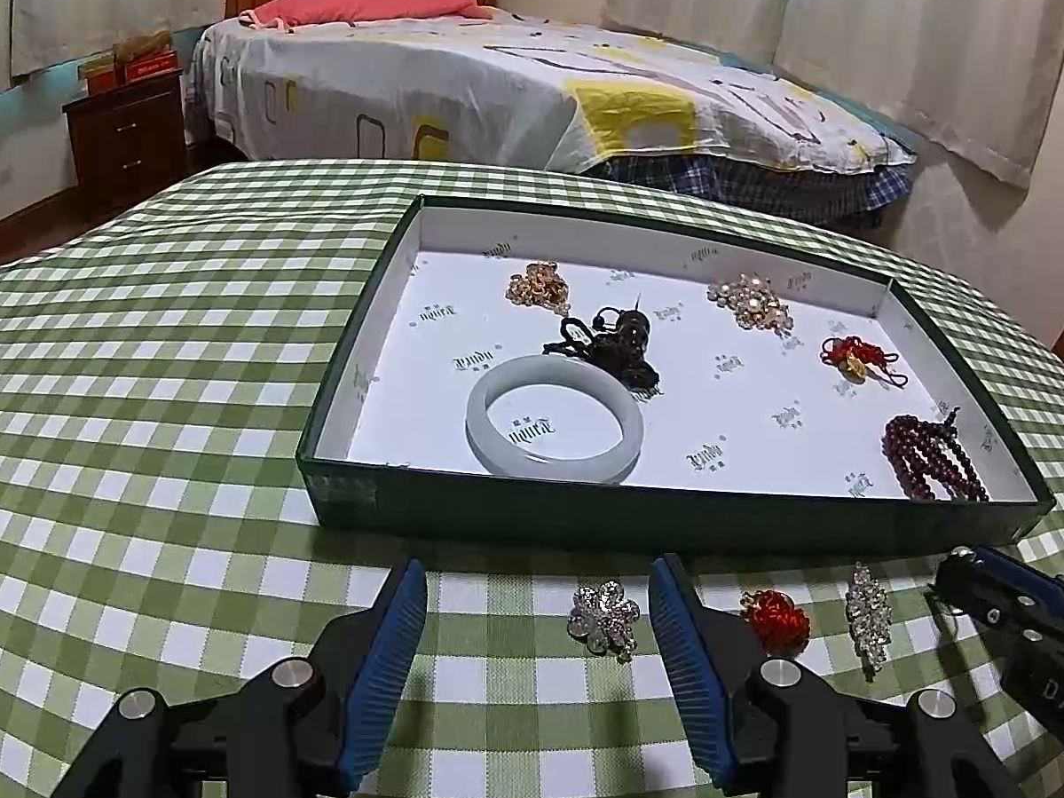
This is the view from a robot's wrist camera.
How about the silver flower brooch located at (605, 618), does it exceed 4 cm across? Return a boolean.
false
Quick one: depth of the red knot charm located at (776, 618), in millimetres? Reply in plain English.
The distance between the lens and the red knot charm located at (776, 618) is 153 mm.
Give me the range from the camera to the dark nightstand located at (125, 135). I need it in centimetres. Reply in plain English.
The dark nightstand located at (125, 135) appears at a camera distance of 130.8 cm.
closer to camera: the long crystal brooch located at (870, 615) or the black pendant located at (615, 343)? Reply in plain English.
When the long crystal brooch located at (870, 615) and the black pendant located at (615, 343) are compared by distance to the camera, the closer is the long crystal brooch.
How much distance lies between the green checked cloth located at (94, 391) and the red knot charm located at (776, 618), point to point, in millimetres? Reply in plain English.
From the green checked cloth located at (94, 391) to the red knot charm located at (776, 618) it is 303 mm.
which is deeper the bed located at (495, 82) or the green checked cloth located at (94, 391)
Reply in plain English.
Of the bed located at (495, 82) and the green checked cloth located at (94, 391), the one sitting further away is the bed.
